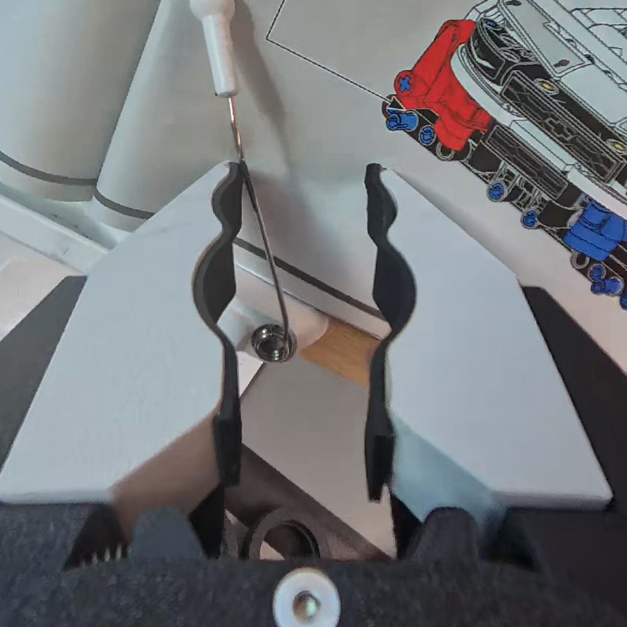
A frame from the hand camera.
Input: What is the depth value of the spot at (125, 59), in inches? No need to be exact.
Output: Depth: 5 inches.
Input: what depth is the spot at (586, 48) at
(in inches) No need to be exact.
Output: About 5 inches.
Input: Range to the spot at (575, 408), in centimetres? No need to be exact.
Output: It's roughly 8 centimetres from the lens.
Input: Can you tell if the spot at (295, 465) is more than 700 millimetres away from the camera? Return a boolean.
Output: false
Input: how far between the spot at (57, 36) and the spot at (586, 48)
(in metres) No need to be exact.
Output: roughly 0.12 metres
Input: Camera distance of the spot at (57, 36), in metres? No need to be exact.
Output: About 0.12 metres from the camera.
